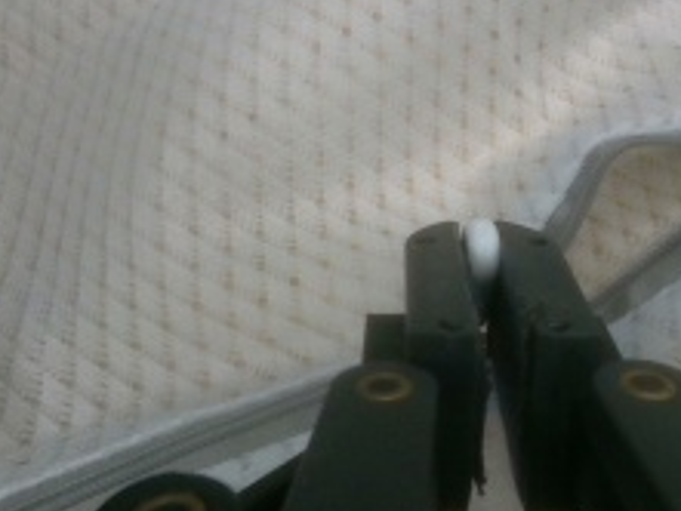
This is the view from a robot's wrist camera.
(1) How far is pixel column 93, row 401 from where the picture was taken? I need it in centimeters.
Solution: approx. 14.3 centimeters
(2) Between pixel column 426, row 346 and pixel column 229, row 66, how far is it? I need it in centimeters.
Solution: approx. 10.4 centimeters
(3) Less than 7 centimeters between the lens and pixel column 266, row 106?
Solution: no
